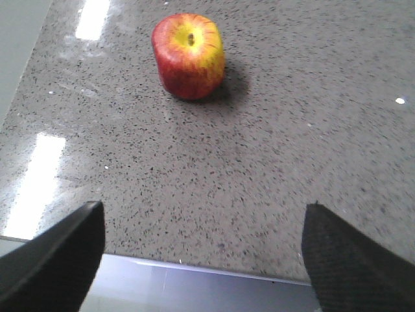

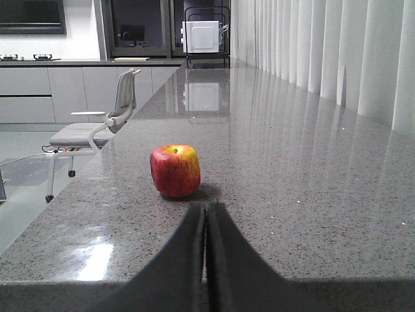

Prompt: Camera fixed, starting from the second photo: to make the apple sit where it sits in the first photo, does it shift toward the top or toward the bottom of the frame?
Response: toward the top

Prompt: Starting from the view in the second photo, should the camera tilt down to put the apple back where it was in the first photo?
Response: yes

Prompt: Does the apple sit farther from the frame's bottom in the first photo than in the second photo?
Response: yes

